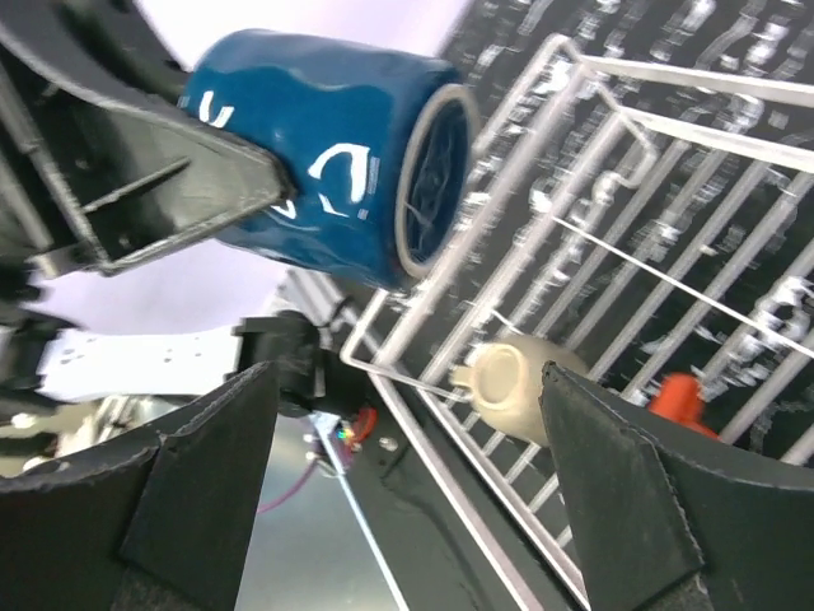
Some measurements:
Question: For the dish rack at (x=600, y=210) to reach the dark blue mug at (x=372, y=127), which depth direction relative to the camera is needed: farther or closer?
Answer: closer

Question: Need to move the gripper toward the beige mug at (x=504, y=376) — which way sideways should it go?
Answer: right

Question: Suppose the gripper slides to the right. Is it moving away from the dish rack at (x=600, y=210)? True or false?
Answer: false

